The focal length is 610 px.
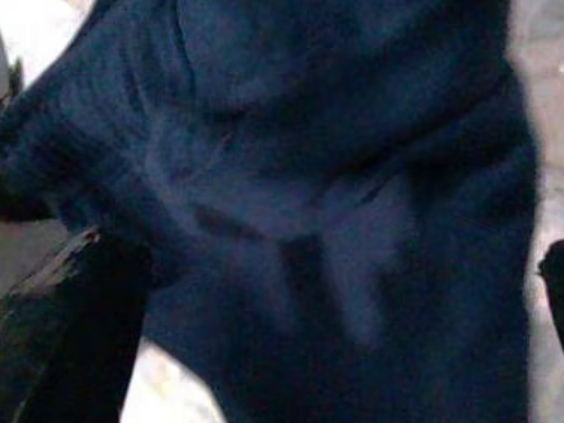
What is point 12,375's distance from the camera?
0.06m

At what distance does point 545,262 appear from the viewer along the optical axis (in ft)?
0.33

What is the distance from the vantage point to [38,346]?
0.07m

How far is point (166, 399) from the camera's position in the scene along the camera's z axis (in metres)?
0.78

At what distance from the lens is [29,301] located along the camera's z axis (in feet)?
0.24

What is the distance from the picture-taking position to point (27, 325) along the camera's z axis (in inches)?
2.68

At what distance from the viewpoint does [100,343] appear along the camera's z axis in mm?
77
